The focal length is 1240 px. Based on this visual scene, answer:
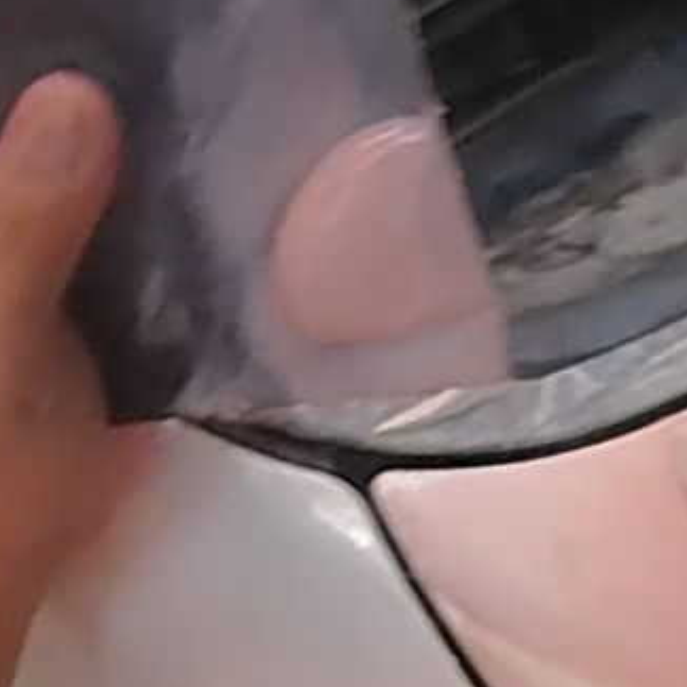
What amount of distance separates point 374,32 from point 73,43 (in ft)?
0.18

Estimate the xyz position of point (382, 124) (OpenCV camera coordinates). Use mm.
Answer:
(7, -40, 222)

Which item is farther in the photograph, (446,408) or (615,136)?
(615,136)

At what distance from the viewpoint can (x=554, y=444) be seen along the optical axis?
33.3 centimetres

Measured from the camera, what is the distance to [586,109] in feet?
1.23

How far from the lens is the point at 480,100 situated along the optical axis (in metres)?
0.36

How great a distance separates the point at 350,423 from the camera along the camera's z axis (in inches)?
13.02

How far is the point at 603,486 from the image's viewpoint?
33.0 centimetres

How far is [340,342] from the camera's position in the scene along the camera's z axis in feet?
0.82

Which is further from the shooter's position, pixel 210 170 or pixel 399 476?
pixel 399 476

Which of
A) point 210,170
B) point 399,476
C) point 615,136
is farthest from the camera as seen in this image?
point 615,136

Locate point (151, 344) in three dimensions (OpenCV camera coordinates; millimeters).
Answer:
(-39, 0, 261)

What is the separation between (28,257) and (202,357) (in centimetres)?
4.9

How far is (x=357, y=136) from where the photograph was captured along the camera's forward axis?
0.736 feet

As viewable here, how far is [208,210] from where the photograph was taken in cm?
23.8

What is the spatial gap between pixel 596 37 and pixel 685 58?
3.1 cm

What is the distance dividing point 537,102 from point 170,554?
0.24m

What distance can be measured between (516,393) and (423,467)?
0.106 feet

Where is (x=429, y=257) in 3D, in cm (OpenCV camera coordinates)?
(1.6, -1.6, 23.4)

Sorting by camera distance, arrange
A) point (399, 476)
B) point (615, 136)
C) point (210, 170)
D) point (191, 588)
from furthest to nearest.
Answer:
point (191, 588)
point (615, 136)
point (399, 476)
point (210, 170)

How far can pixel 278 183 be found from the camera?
0.23 metres

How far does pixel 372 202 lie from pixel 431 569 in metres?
0.12

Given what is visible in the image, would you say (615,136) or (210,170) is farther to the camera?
(615,136)
